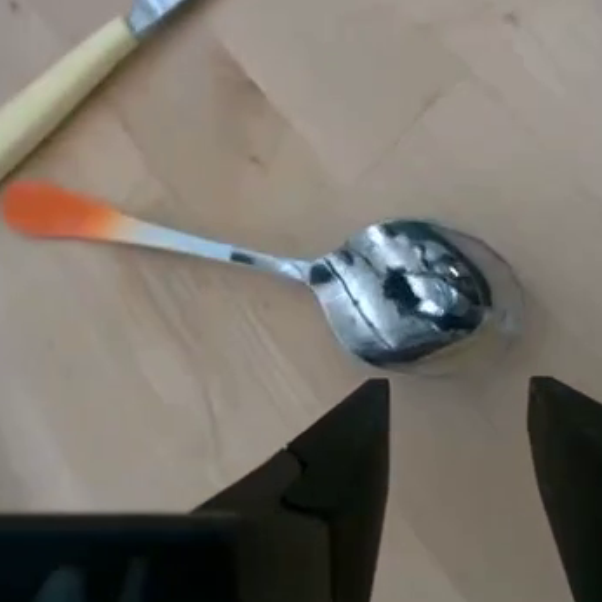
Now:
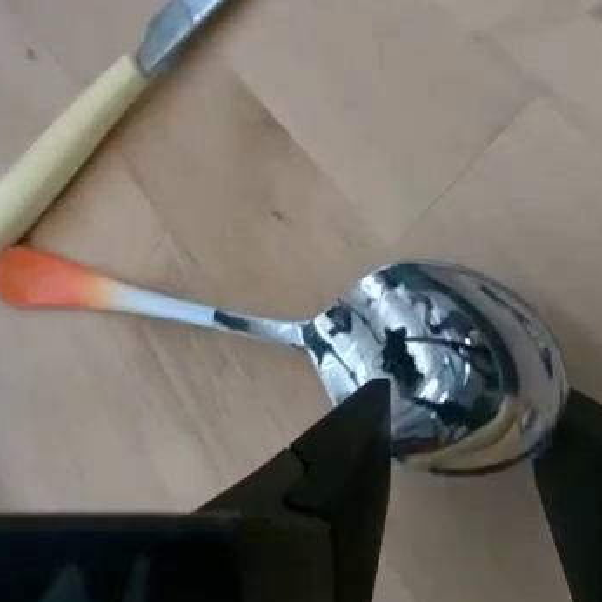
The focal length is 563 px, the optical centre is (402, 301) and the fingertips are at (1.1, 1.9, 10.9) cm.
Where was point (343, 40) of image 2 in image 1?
[312, 21]
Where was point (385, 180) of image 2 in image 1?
[345, 135]
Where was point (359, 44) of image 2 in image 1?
[325, 25]
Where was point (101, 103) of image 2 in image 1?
[94, 59]
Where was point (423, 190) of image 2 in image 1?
[374, 143]
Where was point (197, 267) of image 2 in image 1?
[181, 202]
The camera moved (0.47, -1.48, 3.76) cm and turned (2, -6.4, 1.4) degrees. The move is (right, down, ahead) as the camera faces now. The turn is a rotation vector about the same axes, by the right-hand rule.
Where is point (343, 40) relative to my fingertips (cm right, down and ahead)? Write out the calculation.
Same point in image 1: (312, 21)
Lens distortion: small
Without the rotation = (312, 21) rotated by (-2, 6.4, -1.4) degrees = (370, 50)
Parallax in x = 370 − 343 = 27 px
Pixels from centre = 370 − 402 = -32 px
Depth = (focal length × move right − pixels from centre × move ahead) ÷ parallax = (563 × 0.47 − (-32) × 3.76) ÷ 27 = (264.61 − (-120.32)) ÷ 27 = 384.93 ÷ 27 = 14.3 cm
Right of the camera = (x − centre x) × depth ÷ focal length = (343 − 402) × 14.3 ÷ 563 = -1.5 cm
Down from the camera = (y − centre y) × depth ÷ focal length = (40 − 301) × 14.3 ÷ 563 = -6.6 cm
From the fingertips = (right, down, depth) − fingertips = (-1.5, -6.6, 14.3) − (1.1, 1.9, 10.9) = (-2.6, -8.5, 3.4) cm
Between the fingers? no
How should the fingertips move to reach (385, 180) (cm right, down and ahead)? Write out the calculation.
Same point in image 1: (345, 135)
Lens distortion: small
Without the rotation = (345, 135) rotated by (-2, 6.4, -1.4) degrees = (405, 158)
Parallax in y = 158 − 180 = -22 px
Pixels from centre = 158 − 301 = -143 px
Depth = (focal length × move down − pixels from centre × move ahead) ÷ parallax = (563 × (-1.48) − (-143) × 3.76) ÷ (-22) = (-833.24 − (-537.68)) ÷ (-22) = -295.56 ÷ (-22) = 13.4 cm
Right of the camera = (x − centre x) × depth ÷ focal length = (385 − 402) × 13.4 ÷ 563 = -0.4 cm
Down from the camera = (y − centre y) × depth ÷ focal length = (180 − 301) × 13.4 ÷ 563 = -2.9 cm
From the fingertips = (right, down, depth) − fingertips = (-0.4, -2.9, 13.4) − (1.1, 1.9, 10.9) = (-1.5, -4.8, 2.5) cm
Between the fingers? no
